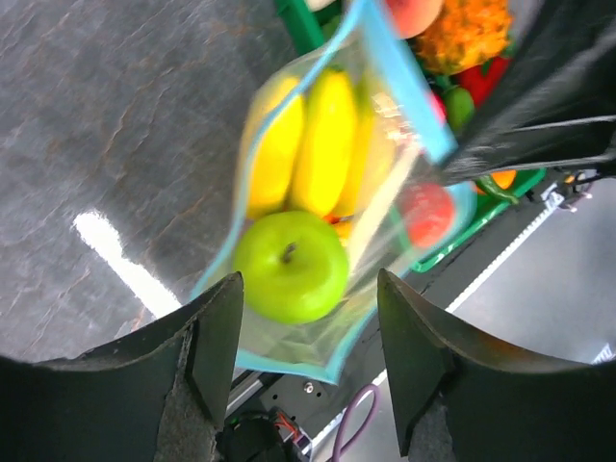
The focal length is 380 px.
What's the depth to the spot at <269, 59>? 15.1 in
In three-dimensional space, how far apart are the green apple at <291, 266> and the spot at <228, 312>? 4.9 in
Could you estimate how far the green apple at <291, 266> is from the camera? 9.6 in
